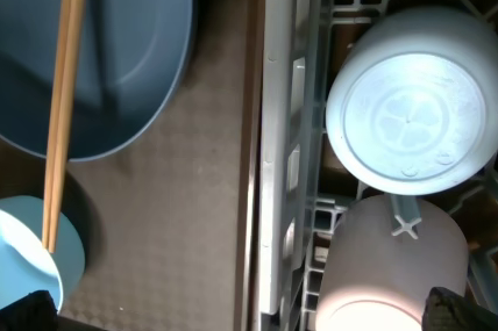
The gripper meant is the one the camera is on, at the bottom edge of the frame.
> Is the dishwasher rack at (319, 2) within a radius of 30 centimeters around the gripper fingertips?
Yes.
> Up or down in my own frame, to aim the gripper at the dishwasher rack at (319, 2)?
up
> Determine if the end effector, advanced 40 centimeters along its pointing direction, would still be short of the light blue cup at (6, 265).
No.
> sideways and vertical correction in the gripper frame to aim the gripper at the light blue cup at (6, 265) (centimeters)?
left by 22.1, down by 15.4
